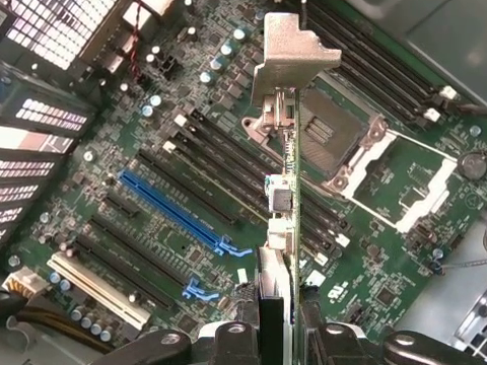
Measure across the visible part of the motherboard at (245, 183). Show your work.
Physical span ≈ 29.4 cm
Opposite edges: (101, 86), (415, 297)
Apparent span = sqrt((415 - 101)^2 + (297 - 86)^2) = 378 px
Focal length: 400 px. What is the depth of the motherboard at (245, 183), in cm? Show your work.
Depth = focal length * physical span / apparent span = 400 * 29.4 / 378 = 31.1 cm
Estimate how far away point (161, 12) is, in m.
0.274
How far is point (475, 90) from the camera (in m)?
0.298
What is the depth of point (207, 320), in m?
0.311
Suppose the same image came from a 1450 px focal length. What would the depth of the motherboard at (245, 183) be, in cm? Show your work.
Depth = focal length * physical span / apparent span = 1450 * 29.4 / 378 = 112.8 cm
